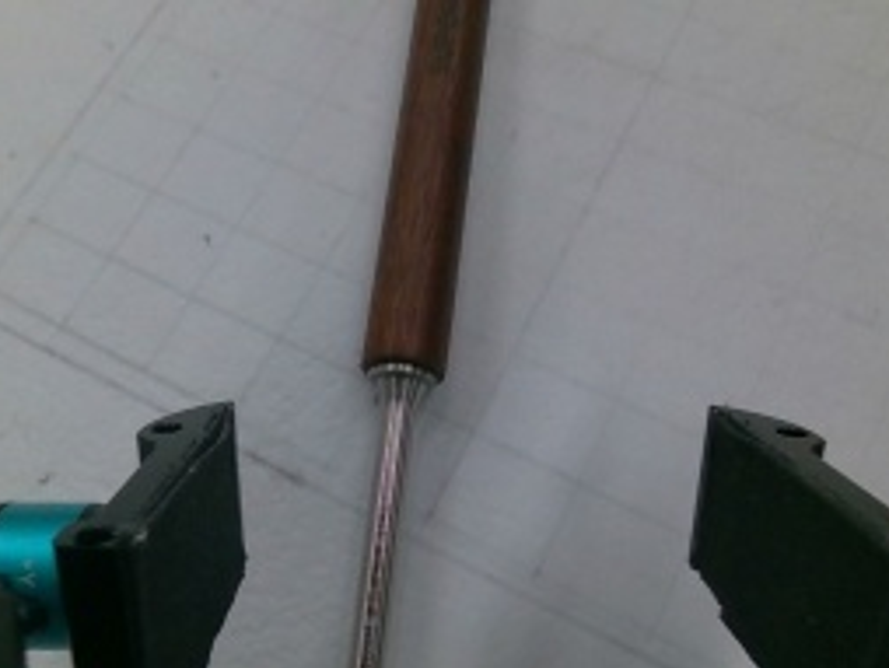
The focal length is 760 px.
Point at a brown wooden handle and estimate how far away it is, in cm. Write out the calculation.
Location: (414, 295)
Edges: (391, 180), (464, 190)
Size in pixels = sqrt((464 - 391)^2 + (190 - 180)^2) = 74 px
Physical size: about 1.6 cm
Distance = focal length * physical size / size in pixels = 760 * 1.6 / 74 = 16.4 cm
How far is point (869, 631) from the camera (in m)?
0.069
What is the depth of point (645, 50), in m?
0.184
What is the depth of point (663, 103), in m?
0.179
